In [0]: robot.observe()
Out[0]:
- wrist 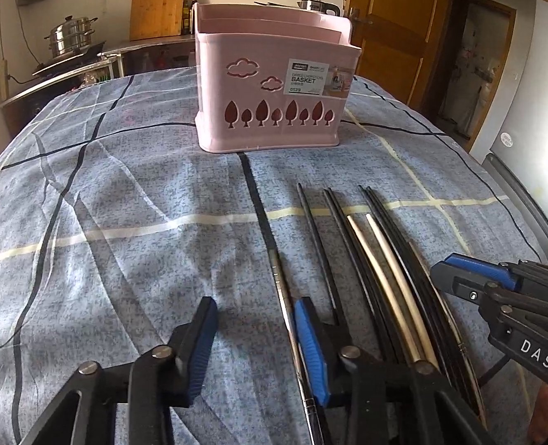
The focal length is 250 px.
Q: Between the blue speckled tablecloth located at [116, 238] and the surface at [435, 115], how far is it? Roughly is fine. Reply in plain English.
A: I get 363 cm.
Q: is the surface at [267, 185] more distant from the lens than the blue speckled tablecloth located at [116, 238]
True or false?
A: true
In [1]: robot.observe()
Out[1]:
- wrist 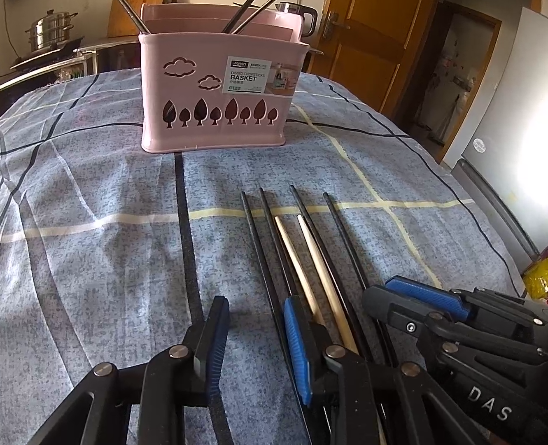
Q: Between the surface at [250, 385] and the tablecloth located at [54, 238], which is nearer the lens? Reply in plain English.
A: The surface at [250, 385] is closer.
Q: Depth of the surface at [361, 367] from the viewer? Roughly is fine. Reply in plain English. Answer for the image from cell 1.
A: Estimated at 7 cm.
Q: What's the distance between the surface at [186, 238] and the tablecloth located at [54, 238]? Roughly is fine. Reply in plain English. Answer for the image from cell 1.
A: Just about 9 cm.
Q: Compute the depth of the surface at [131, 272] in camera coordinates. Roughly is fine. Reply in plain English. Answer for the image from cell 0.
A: About 13 cm from the camera.
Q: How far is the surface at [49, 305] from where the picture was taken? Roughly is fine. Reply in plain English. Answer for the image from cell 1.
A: 9 cm or so.
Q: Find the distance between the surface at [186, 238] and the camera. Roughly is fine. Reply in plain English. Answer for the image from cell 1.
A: Maybe 15 cm.
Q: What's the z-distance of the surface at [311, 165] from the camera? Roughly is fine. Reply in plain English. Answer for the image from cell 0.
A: It's roughly 22 cm from the lens.
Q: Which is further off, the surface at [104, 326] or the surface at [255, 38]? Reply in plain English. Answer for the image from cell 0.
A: I think the surface at [255, 38].
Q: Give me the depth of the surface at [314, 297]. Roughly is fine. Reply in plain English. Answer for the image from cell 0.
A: About 13 cm.
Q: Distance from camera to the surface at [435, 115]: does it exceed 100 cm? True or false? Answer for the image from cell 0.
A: true
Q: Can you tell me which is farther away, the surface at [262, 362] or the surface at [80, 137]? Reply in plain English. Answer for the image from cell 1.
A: My answer is the surface at [80, 137].
